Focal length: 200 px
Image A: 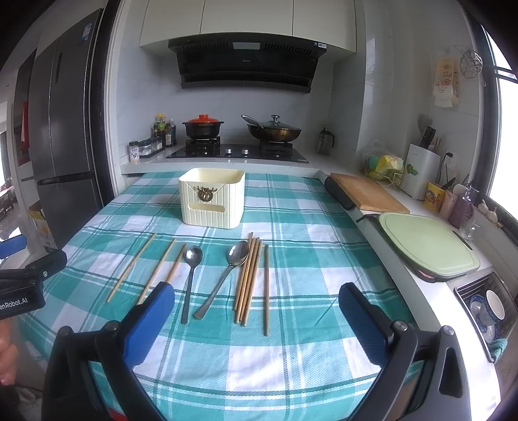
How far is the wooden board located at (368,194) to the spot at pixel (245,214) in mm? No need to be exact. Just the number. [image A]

428

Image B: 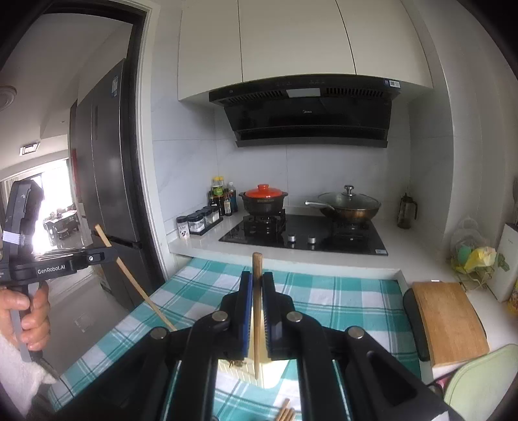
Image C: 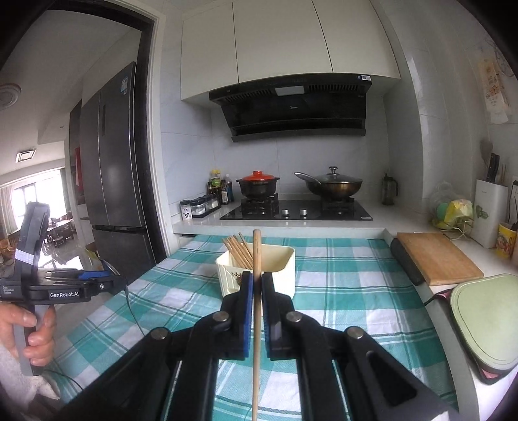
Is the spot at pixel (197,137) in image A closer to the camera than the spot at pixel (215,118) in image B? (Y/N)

Y.

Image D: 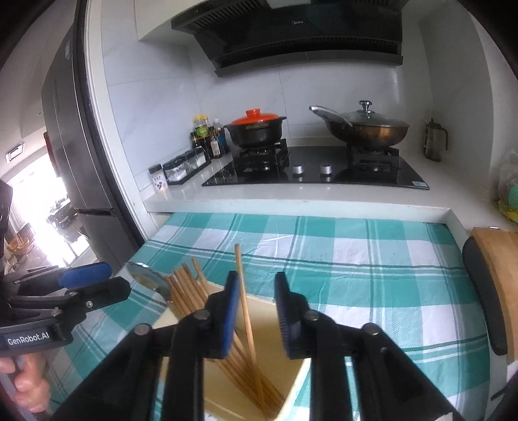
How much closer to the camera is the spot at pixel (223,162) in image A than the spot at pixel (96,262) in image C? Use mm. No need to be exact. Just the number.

621

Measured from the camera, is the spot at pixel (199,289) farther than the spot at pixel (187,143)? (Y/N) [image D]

N.

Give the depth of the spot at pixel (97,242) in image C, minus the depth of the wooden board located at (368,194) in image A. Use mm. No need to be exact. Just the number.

705

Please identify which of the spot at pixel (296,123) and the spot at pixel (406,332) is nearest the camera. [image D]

spot at pixel (406,332)

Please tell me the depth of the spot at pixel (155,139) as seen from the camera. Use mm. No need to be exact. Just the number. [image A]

1043

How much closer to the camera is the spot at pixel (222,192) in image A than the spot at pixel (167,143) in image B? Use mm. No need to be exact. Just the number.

390

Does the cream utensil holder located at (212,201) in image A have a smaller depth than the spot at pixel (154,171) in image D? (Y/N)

Y.

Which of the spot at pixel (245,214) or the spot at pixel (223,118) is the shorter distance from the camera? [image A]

spot at pixel (245,214)

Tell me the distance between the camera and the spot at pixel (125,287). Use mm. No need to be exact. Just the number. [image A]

318

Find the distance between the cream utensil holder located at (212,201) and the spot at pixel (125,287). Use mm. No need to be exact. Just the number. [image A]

285

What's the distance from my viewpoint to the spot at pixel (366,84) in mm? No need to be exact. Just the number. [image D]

648

